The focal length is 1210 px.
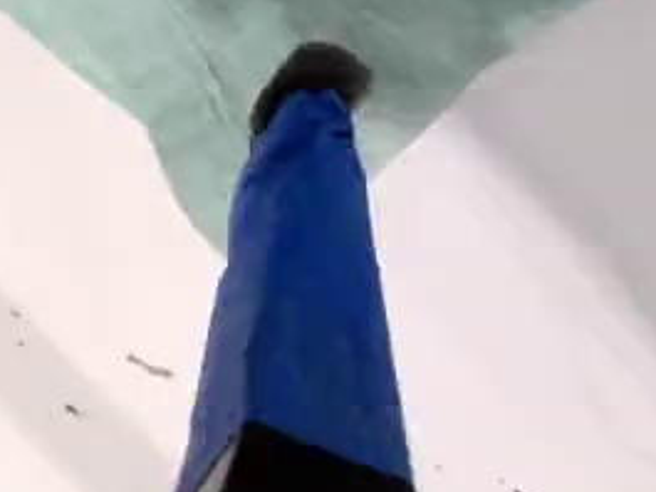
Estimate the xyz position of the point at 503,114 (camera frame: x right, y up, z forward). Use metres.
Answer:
(0.025, 0.019, 0.174)

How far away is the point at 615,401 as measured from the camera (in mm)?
197

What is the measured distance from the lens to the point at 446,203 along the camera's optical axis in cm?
18.7

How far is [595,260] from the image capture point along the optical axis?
0.599ft

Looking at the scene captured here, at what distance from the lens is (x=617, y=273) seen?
18.2cm

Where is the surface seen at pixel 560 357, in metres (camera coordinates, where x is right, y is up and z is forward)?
(0.037, -0.017, 0.196)

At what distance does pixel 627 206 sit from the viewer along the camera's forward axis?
0.574 ft

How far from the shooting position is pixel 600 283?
0.605 ft

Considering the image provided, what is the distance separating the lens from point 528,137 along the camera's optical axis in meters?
0.174

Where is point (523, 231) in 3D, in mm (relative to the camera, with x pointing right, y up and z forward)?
(29, 2, 184)

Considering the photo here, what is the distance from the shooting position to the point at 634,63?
0.162 metres

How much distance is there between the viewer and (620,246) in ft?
0.589
